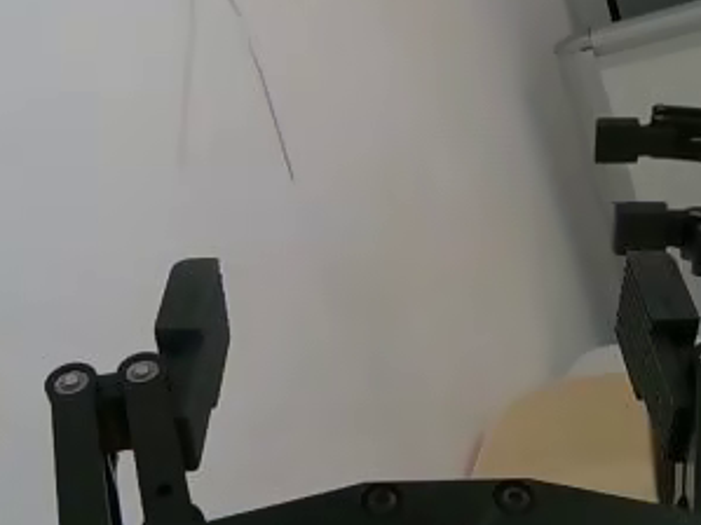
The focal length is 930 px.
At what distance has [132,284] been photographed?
35.9 cm

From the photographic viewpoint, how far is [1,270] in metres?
0.300

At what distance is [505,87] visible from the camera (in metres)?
0.846

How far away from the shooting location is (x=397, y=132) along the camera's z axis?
61.7cm

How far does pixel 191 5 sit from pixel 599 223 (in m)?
0.767

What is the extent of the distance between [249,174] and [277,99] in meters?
0.054

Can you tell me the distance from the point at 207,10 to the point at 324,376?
0.192 m

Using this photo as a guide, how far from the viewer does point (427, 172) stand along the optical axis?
65.3 cm

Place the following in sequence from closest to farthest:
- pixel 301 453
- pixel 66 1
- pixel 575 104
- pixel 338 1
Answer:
pixel 66 1
pixel 301 453
pixel 338 1
pixel 575 104

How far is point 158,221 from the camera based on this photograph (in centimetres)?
38.1

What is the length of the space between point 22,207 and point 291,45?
0.748ft

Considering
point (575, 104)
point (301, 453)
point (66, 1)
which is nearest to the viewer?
point (66, 1)

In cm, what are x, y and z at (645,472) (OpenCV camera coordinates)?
(19.4, 13.7, 60.7)

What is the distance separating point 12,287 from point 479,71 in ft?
1.840

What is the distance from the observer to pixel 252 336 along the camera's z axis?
42.0 centimetres

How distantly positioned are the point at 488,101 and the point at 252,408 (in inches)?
18.16

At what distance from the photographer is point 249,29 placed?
1.520ft

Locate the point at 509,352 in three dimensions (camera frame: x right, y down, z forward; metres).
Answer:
(0.124, 0.069, 0.719)

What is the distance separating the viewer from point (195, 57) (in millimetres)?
419

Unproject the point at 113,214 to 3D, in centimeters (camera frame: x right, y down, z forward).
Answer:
(-8.9, -1.9, 35.5)

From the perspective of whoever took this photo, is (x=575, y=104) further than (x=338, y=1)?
Yes
